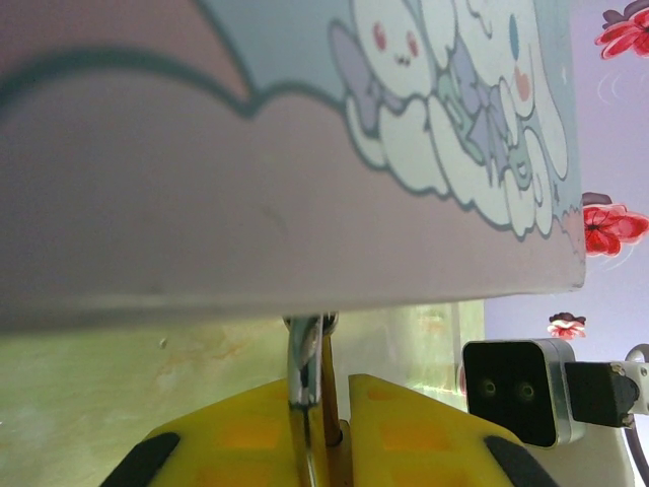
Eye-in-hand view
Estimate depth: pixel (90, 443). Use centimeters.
8.9 centimeters
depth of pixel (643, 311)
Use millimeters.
491 millimeters
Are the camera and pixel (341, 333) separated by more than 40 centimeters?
no
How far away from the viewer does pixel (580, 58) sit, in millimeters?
569 millimeters
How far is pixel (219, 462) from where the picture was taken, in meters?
0.058 meters
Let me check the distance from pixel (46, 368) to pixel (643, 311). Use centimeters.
61.4 centimeters
